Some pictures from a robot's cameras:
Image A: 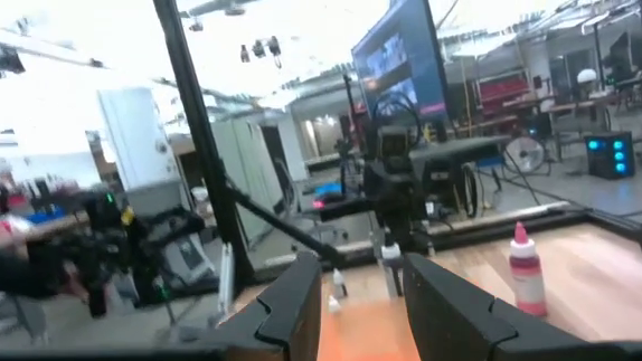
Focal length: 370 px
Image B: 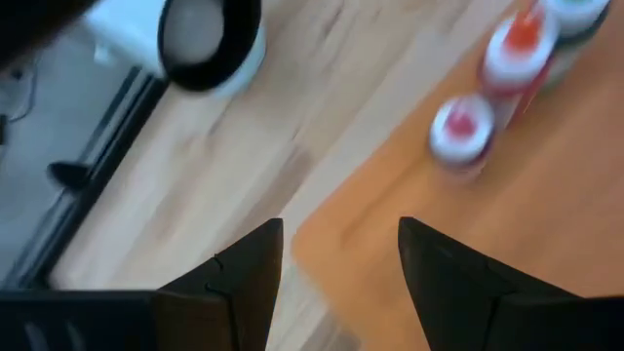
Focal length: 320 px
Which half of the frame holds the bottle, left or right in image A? right
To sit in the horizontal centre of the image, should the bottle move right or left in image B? left
